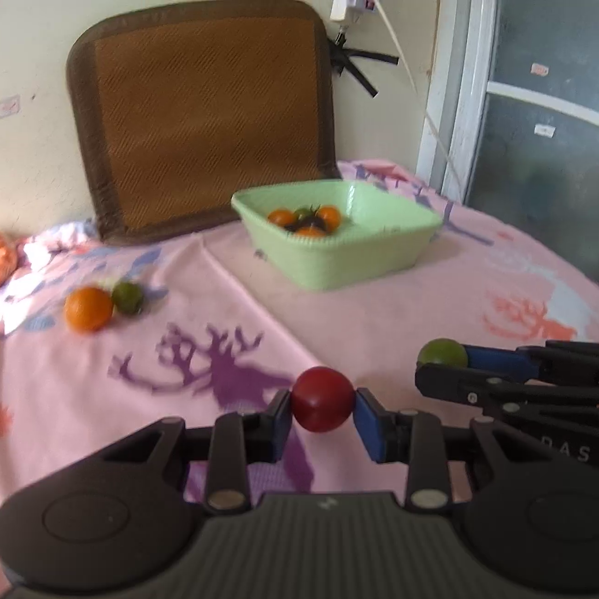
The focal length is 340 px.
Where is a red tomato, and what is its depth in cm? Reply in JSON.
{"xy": [323, 398], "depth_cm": 14.0}
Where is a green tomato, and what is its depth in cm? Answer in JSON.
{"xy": [448, 352], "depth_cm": 18.3}
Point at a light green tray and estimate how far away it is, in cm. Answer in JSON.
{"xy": [384, 233], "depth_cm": 26.4}
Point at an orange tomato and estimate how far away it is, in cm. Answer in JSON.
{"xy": [331, 215], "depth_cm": 37.5}
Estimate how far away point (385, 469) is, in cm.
16.2
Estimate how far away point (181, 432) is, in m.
0.087
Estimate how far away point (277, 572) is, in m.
0.042
